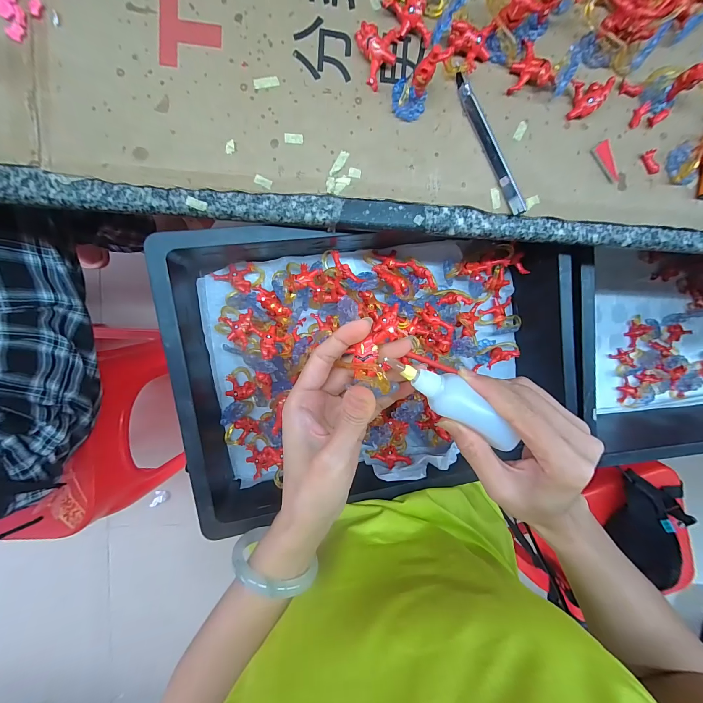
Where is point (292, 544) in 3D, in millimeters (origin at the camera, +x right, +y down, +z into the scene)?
(-40, 129, 215)

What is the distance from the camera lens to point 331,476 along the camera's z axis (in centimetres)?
19.5

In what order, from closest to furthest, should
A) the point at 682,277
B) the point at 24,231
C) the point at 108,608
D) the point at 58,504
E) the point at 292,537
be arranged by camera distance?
the point at 292,537
the point at 24,231
the point at 58,504
the point at 682,277
the point at 108,608

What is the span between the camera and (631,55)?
0.302 meters

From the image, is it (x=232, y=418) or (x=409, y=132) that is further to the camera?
(x=232, y=418)

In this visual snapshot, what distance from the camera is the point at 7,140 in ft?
0.867

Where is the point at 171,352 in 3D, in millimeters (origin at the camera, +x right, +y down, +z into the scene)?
(-173, 1, 309)

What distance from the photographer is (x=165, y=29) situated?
27.0 cm

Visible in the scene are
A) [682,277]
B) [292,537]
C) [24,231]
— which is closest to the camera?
[292,537]

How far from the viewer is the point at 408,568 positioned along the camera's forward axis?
0.268m

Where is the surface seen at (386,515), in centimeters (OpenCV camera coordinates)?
(3.6, 17.1, 33.5)

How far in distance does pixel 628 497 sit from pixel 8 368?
0.988 meters

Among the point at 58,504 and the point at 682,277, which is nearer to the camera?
the point at 58,504

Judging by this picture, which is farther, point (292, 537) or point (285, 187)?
point (285, 187)

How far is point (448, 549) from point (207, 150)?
41.0cm

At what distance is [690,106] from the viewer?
1.047 ft

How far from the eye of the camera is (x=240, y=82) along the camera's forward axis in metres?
0.277

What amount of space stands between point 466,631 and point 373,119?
397mm

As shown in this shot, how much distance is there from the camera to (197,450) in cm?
32.4

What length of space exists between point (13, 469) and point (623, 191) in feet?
2.455

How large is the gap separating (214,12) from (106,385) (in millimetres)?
589

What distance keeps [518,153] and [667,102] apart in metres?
0.158

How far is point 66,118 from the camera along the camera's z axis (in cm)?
26.8
